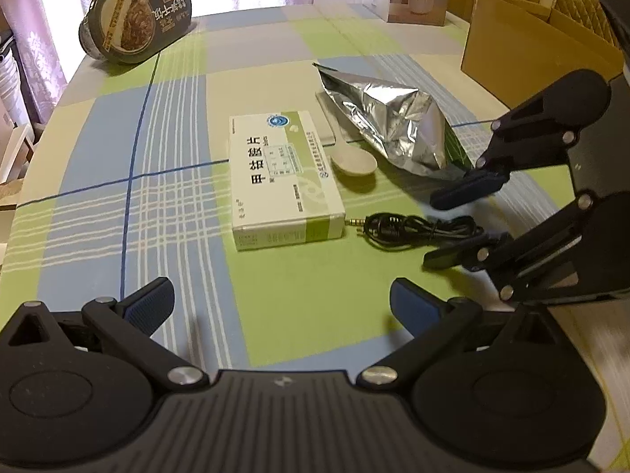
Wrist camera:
(1) quick check: the dark noodle bowl at column 134, row 17 or the white-green medicine box at column 285, row 192 closer to cam?
Solution: The white-green medicine box.
(2) Would you say the white-green medicine box at column 285, row 192 is wider than 5 cm?
Solution: Yes.
(3) How far do you reckon the dark noodle bowl at column 134, row 17 is from the white-green medicine box at column 285, row 192? (in cm) No need to be exact.
Solution: 37 cm.
